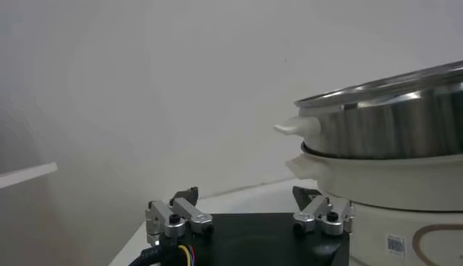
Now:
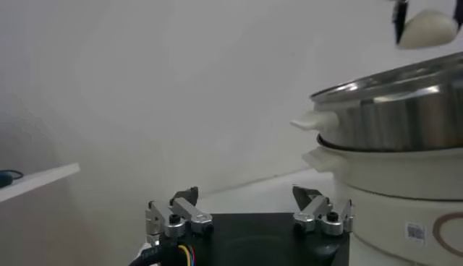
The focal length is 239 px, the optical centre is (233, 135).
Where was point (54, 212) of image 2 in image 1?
[29, 212]
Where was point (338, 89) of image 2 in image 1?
[324, 96]
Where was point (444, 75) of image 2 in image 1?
[427, 81]
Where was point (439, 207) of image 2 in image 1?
[420, 218]
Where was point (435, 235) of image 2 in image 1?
[414, 247]
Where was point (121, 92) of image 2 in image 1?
[107, 90]
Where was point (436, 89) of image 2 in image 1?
[418, 95]
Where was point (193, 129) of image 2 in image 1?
[180, 131]
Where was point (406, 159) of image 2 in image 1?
[388, 167]
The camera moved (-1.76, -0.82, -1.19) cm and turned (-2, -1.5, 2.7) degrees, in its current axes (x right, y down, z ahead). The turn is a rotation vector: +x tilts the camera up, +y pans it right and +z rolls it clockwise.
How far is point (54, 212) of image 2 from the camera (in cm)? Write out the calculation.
Same point in image 1: (29, 212)
Lens distortion: small
Corrected for the turn = (29, 212) rotated by (2, 1.5, -2.7) degrees = (45, 210)
Disparity in x = 45 − 54 = -9 px, too small to triangulate
Depth ≈ 73.8 cm
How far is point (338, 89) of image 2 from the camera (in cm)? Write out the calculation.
Same point in image 1: (324, 96)
Lens distortion: small
Corrected for the turn = (324, 96) rotated by (2, 1.5, -2.7) degrees = (330, 82)
Disparity in x = 330 − 338 = -8 px, too small to triangulate
Depth ≈ 44.1 cm
